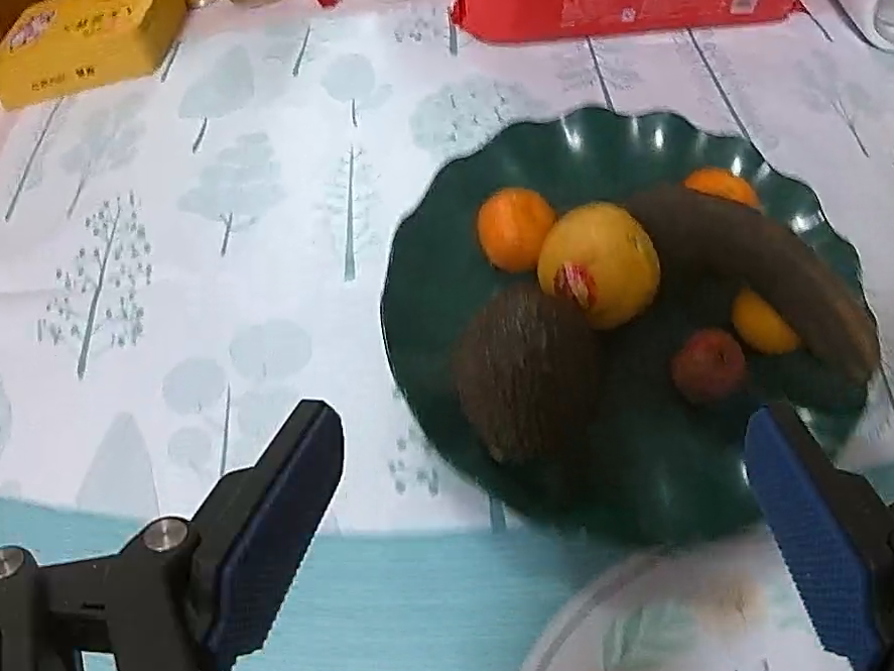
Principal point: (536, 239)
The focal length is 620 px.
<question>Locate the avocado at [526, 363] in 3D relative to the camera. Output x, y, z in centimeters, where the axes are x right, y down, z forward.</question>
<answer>(-0.4, 4.3, 22.9)</answer>
